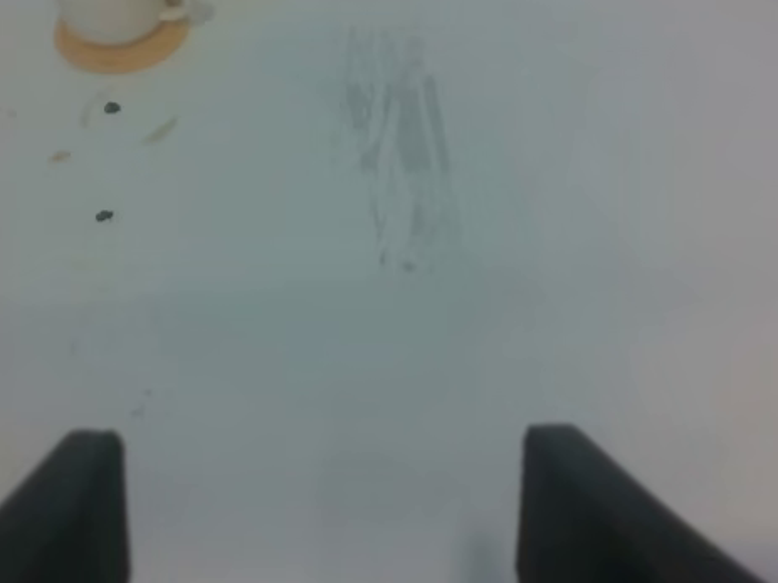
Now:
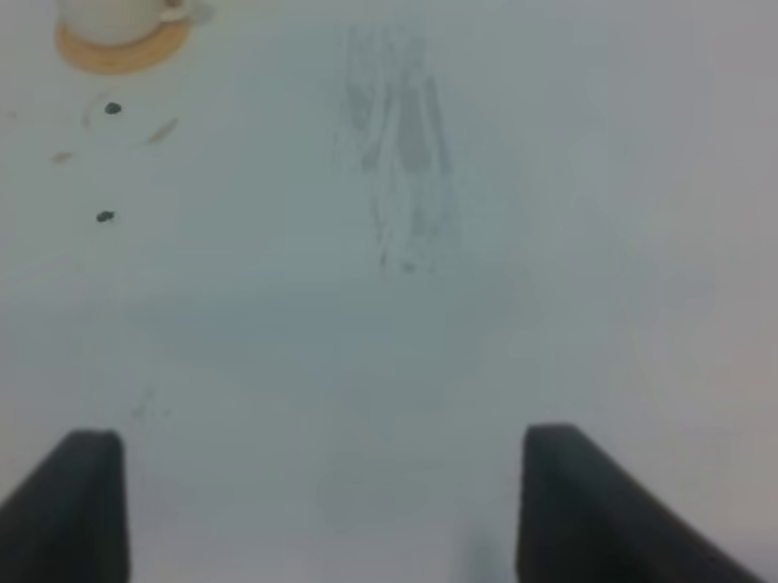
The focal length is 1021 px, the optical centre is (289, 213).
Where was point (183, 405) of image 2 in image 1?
[182, 405]
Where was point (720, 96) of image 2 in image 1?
[719, 95]
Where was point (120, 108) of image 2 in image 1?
[119, 107]
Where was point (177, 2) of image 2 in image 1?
[176, 2]
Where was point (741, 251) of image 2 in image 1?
[741, 250]
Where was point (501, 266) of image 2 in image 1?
[500, 265]
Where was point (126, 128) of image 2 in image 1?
[125, 127]
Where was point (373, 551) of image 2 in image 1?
[372, 551]
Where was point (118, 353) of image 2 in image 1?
[117, 353]
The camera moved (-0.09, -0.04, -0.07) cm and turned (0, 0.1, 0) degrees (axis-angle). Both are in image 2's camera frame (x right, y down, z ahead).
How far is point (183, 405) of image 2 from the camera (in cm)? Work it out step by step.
In image 1: (182, 405)
Lens distortion: small
With the camera's turn undone = (182, 405) rotated by (0, -0.1, 0) degrees = (180, 405)
Parallax in x = 180 - 183 = -3 px, too small to triangulate
Depth ≈ 40.8 cm
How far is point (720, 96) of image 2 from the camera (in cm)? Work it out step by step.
In image 1: (719, 95)
Lens distortion: small
With the camera's turn undone = (719, 95) rotated by (0, -0.1, 0) degrees = (717, 95)
Parallax in x = 717 - 720 = -3 px, too small to triangulate
Depth ≈ 49.5 cm
